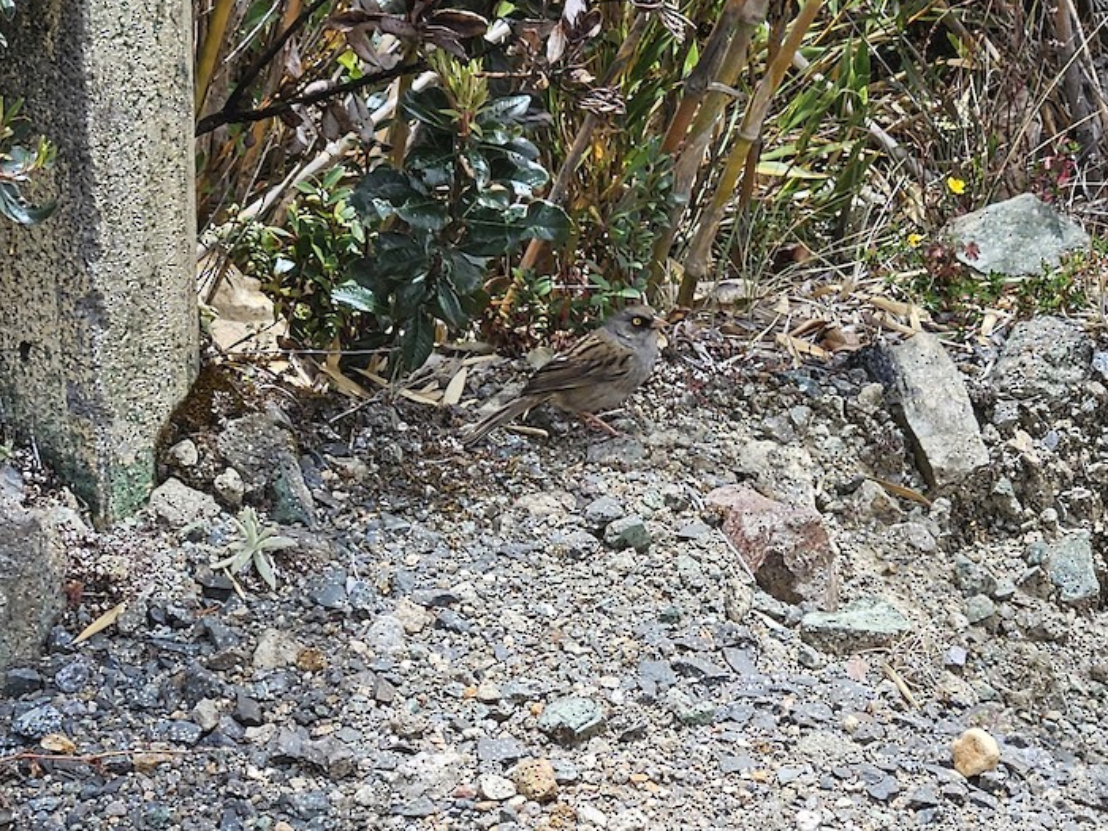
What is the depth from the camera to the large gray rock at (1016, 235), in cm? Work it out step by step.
Opposite edges: (960, 262), (1071, 218)
Physical size parallel to the image plane: about 31.1 cm
Size in pixels = sqrt((1071 - 960)^2 + (262 - 218)^2) = 119 px
Focal length: about 1630 px
Depth = focal length * physical size / size in pixels = 1630 * 31.1 / 119 = 426.0 cm
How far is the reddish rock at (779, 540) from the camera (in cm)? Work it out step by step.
Opposite edges: (742, 485), (826, 610)
Physical size parallel to the image plane: about 29.4 cm
Size in pixels = sqrt((826 - 742)^2 + (610 - 485)^2) = 151 px
Depth = focal length * physical size / size in pixels = 1630 * 29.4 / 151 = 317.4 cm
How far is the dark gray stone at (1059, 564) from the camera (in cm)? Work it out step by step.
Opposite edges: (1063, 533), (1079, 606)
Physical size parallel to the image plane: about 16.1 cm
Size in pixels = sqrt((1079 - 1063)^2 + (606 - 533)^2) = 75 px
Depth = focal length * physical size / size in pixels = 1630 * 16.1 / 75 = 349.9 cm
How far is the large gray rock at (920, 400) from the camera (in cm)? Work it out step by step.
Opposite edges: (887, 343), (960, 481)
Physical size parallel to the image plane: about 34.8 cm
Size in pixels = sqrt((960 - 887)^2 + (481 - 343)^2) = 156 px
Depth = focal length * physical size / size in pixels = 1630 * 34.8 / 156 = 363.6 cm
